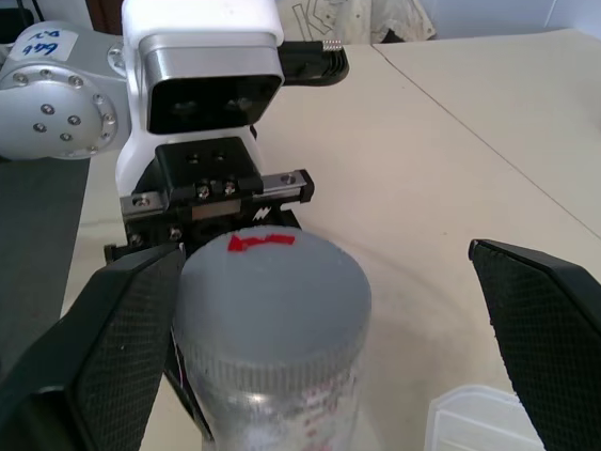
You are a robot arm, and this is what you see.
Input: how far away is the lid seen at (x=271, y=288) from the camera in this shot
Report lengths in inches.
Output: Approximately 3.8 inches.
Input: What depth does the camera see the point at (x=549, y=277) at, in inches?
Output: Approximately 2.9 inches.
Input: Would you say the point at (x=557, y=336) or the point at (x=70, y=33) is farther from the camera?
Output: The point at (x=70, y=33).
Input: depth from camera for the point at (x=190, y=284)
Report lengths in inches.
Output: Approximately 3.9 inches.
